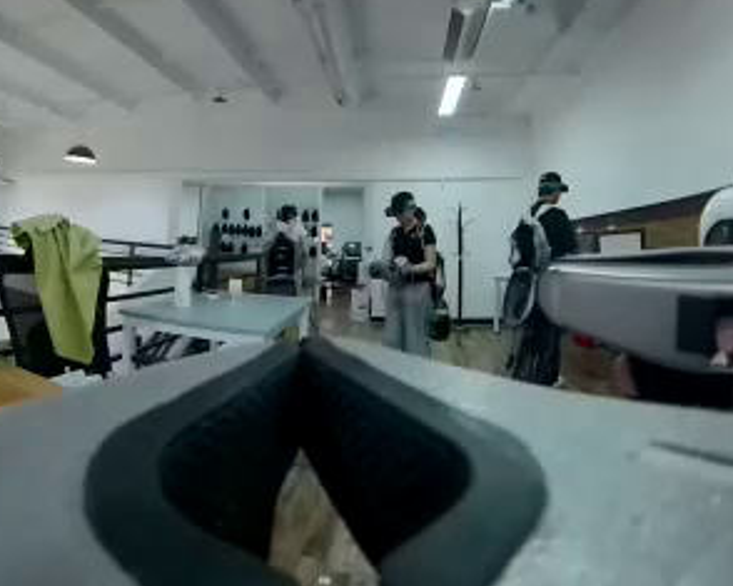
Between the point at [95, 250] and the point at [592, 235], the object deeper in the scene is the point at [592, 235].
The depth of the point at [33, 93] is 13.2 ft.
Comparing the point at [93, 293] and the point at [405, 6], the smaller distance from the camera belongs to the point at [93, 293].
The distance between the lens and the point at [73, 71] is 12.3 ft.
From where the picture was taken, the point at [28, 225] is about 3.6 ft away.
